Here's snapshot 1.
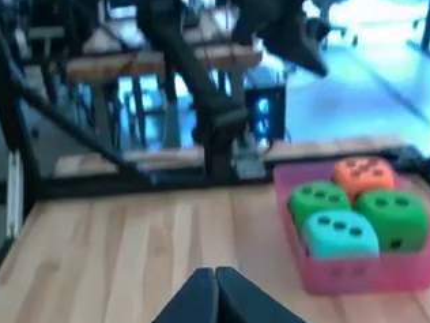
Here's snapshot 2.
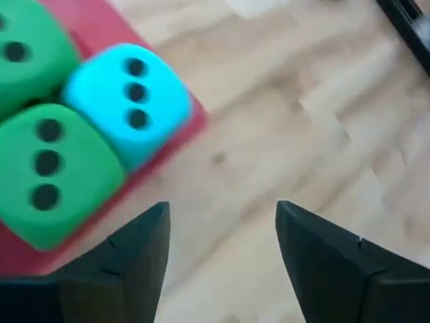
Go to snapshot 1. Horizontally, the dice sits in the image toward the right.
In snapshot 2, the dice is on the left.
